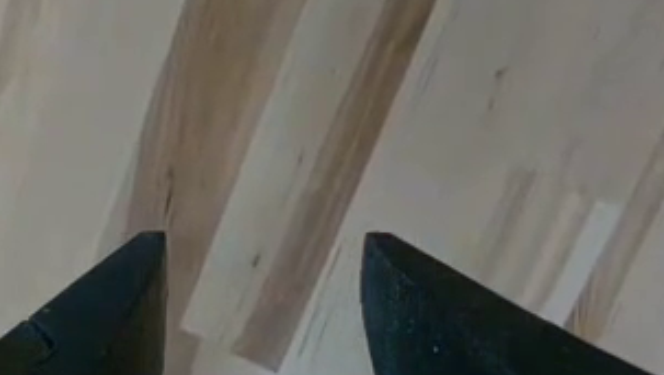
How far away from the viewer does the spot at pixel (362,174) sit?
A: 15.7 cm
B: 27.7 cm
B
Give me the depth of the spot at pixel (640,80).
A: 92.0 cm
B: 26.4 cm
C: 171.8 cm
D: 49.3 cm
B
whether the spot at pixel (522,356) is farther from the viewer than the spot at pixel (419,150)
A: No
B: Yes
A
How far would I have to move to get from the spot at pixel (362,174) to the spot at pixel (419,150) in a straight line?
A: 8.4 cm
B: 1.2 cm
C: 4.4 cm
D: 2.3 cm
D
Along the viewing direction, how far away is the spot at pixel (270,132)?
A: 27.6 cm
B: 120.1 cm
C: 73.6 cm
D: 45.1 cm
A
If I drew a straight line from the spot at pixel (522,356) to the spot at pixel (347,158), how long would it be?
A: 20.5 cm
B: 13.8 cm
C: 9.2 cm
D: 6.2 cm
A
